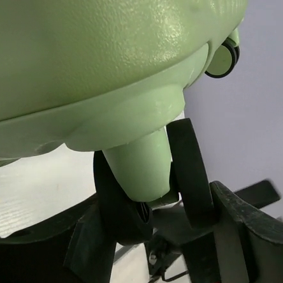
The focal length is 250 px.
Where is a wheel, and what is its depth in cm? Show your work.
Position in the image: (187, 166)
Opposite edges: (179, 119), (201, 227)
Span in the image = √((201 − 179)² + (227 − 119)²) = 110 px
Real span ≈ 5.1 cm
Distance = focal length × real span ÷ span in the image = 250 × 5.1 ÷ 110 = 11.6 cm
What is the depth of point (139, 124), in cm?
7.2
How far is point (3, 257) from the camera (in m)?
0.05
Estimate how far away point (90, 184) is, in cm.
36.9
